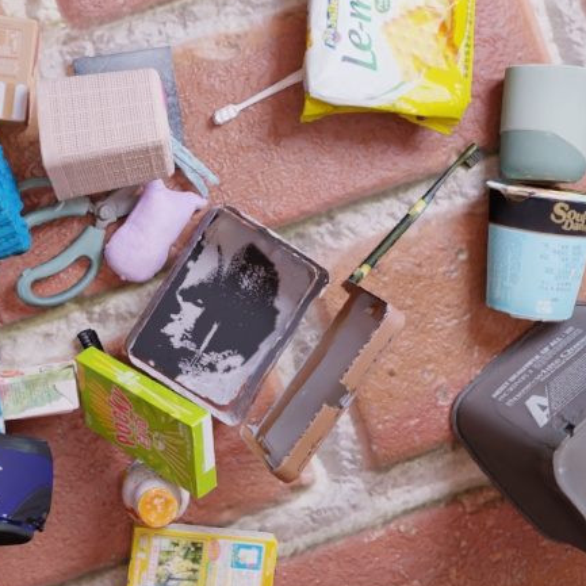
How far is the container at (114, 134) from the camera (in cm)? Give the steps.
Edges: (39, 142), (168, 120)
True size: about 11.8 cm
Apparent size = sqrt((168 - 39)^2 + (142 - 120)^2) = 131 px
Focal length: about 1240 px
Depth = focal length * true size / apparent size = 1240 * 11.8 / 131 = 111.7 cm
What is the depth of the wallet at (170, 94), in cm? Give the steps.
Edges: (74, 74), (175, 74)
True size: about 9.7 cm
Apparent size = 175 - 74 = 101 px
Depth = focal length * true size / apparent size = 1240 * 9.7 / 101 = 119.1 cm
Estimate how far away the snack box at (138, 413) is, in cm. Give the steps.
Edges: (76, 372), (215, 464)
True size: about 15.2 cm
Apparent size = sqrt((215 - 76)^2 + (464 - 372)^2) = 167 px
Depth = focal length * true size / apparent size = 1240 * 15.2 / 167 = 112.9 cm
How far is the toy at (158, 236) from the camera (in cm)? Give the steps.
Edges: (190, 191), (124, 281)
True size: about 10.6 cm
Apparent size = sqrt((190 - 124)^2 + (281 - 191)^2) = 112 px
Depth = focal length * true size / apparent size = 1240 * 10.6 / 112 = 117.4 cm
